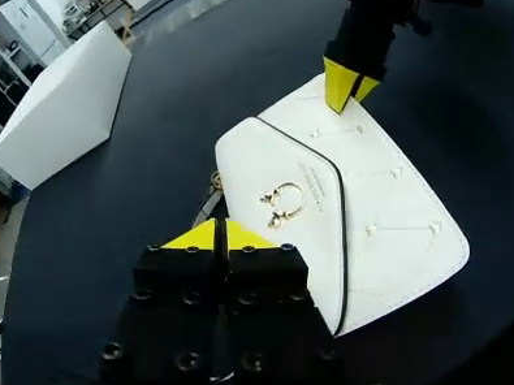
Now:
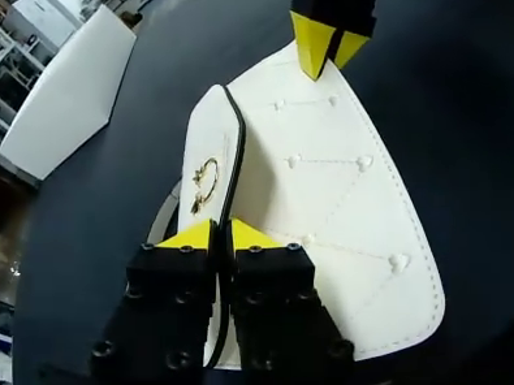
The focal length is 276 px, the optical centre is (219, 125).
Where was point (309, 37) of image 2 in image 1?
[339, 79]
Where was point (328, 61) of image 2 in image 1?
[351, 98]
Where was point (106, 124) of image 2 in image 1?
[106, 139]
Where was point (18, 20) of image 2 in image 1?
[2, 23]
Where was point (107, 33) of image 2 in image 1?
[108, 47]
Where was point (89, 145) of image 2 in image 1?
[86, 157]
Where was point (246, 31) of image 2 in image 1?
[253, 61]
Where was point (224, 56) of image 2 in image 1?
[233, 83]
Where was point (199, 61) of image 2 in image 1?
[207, 85]
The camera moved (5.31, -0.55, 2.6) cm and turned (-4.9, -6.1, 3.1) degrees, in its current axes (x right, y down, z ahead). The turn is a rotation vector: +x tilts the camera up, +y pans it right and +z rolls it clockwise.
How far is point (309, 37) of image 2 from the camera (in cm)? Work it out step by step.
In image 1: (339, 79)
Lens distortion: too large to triangulate
Depth by eye: about 15.8 cm
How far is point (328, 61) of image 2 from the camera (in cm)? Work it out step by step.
In image 1: (351, 98)
Lens distortion: too large to triangulate
Depth by eye: about 16.6 cm
